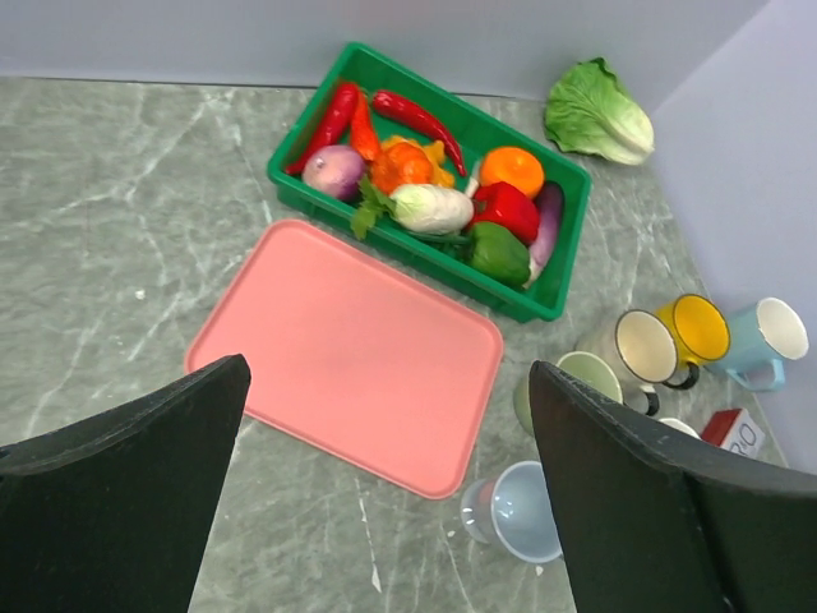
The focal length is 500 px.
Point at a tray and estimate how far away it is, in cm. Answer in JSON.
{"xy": [373, 367], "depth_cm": 54.7}
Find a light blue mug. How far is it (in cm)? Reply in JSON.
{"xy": [767, 331], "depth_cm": 63.1}
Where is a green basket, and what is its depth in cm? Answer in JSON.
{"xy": [364, 67], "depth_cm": 64.7}
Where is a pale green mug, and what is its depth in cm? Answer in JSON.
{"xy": [582, 364], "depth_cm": 55.4}
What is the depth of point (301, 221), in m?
0.574
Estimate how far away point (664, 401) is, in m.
0.663
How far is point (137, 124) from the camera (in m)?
0.565
